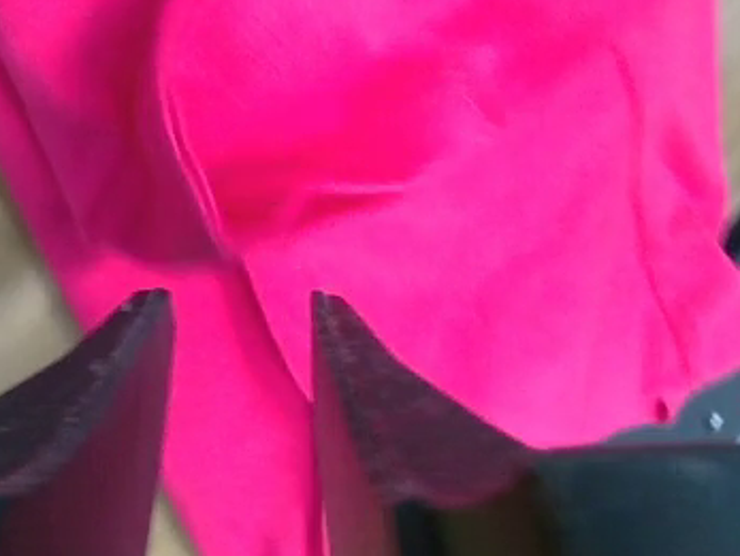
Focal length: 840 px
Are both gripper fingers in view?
Yes, both are visible
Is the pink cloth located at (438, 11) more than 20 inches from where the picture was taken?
no
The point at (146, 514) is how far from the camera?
approx. 4.6 inches
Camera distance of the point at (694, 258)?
approx. 13.5 inches
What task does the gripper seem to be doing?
Handling or folding fabric
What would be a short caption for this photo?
Gripper over bright pink fabric
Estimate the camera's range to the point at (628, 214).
approx. 12.3 inches
